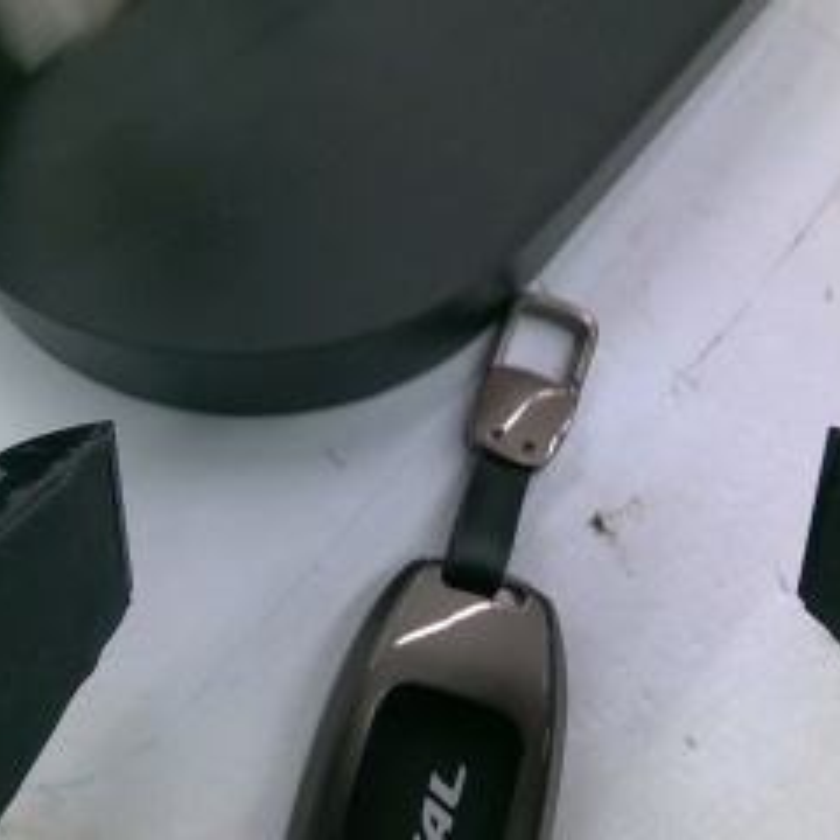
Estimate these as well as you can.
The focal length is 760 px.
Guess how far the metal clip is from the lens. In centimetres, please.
16.4
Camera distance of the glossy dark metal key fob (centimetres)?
12.5
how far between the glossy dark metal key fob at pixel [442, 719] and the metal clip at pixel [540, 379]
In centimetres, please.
7.4
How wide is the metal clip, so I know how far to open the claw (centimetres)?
1.9
